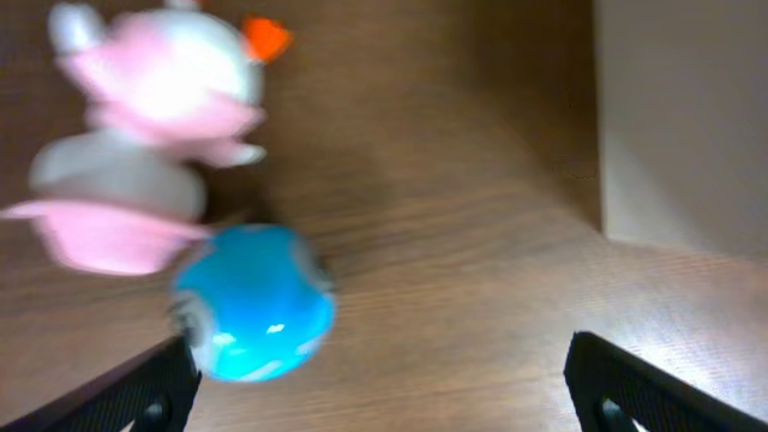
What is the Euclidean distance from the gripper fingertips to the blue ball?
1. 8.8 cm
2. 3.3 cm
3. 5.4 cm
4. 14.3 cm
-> 3
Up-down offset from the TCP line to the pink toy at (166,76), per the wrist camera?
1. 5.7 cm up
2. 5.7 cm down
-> 1
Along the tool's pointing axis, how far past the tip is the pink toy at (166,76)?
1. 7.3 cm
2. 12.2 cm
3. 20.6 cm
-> 1
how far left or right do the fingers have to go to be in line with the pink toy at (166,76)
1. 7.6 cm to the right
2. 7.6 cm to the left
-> 2
